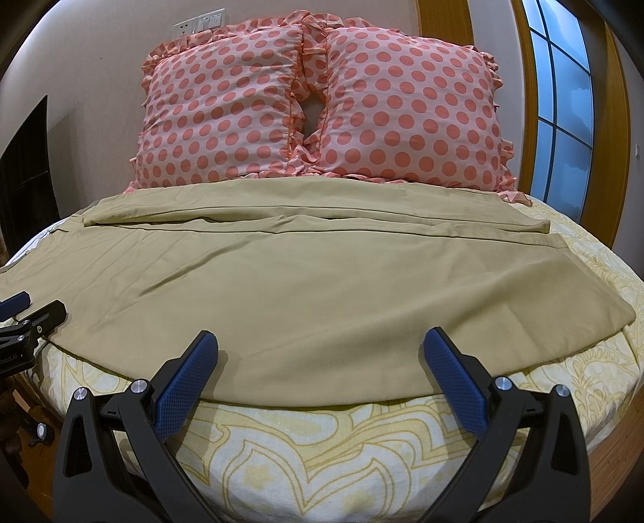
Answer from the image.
The scene depth at the spot at pixel <267, 155> is forty-three centimetres.
The depth of the spot at pixel <432, 313> is eleven centimetres.
The z-distance from the camera to the yellow patterned sheet near <342, 455> is seven centimetres.
Depth-wise, of the spot at pixel <442, 141> and the spot at pixel <402, 355>, the nearer is the spot at pixel <402, 355>.
The spot at pixel <360, 52> is at a depth of thirty-four centimetres.
The spot at pixel <442, 141> and the yellow patterned sheet near <342, 455> are forty-two centimetres apart.
The real-world distance between the spot at pixel <432, 313> and the spot at pixel <366, 430> is approximately six centimetres.
The spot at pixel <366, 430> appears at a camera distance of seven centimetres.
